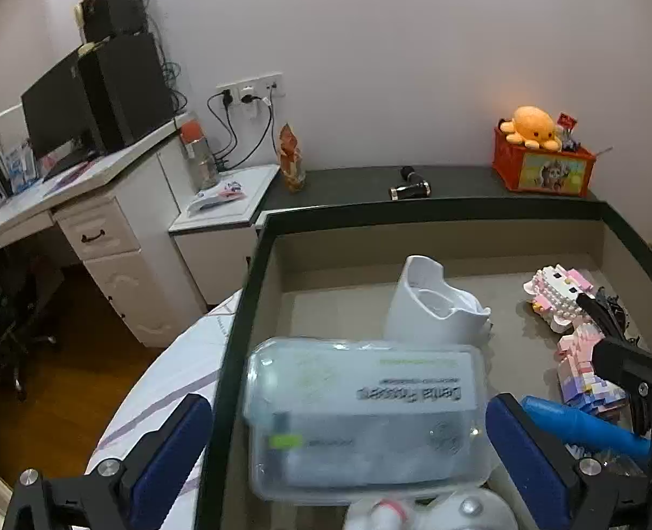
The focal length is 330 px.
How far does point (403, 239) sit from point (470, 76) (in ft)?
3.372

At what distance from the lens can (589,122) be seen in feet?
2.946

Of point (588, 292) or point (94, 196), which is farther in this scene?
point (94, 196)

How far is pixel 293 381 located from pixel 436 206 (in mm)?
167

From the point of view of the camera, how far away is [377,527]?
8.2cm

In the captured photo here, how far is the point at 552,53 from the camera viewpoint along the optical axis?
2.581ft

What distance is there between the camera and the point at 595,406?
116mm

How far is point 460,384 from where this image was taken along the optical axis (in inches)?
4.48

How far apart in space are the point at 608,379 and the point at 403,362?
0.096 m

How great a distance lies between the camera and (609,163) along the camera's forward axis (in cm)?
96.5

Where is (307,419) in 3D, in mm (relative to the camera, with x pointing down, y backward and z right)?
(52, -103, -7)

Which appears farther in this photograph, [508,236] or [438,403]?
[508,236]

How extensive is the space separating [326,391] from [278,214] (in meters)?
0.151

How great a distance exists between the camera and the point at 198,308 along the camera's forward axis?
45.84 inches

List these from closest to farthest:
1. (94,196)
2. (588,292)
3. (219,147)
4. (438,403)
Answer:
1. (438,403)
2. (588,292)
3. (94,196)
4. (219,147)

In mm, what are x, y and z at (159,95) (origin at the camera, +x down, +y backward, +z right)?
(-609, -953, -587)

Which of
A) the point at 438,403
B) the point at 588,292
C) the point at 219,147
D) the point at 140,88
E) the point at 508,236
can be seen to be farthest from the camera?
the point at 219,147

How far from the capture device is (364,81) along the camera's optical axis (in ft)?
3.278

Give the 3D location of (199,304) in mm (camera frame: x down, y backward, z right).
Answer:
(139, -1165, -472)

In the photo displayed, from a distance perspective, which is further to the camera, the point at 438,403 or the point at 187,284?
the point at 187,284

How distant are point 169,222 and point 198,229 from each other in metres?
0.127

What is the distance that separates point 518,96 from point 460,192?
0.462 m

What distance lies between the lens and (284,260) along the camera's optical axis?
247 mm
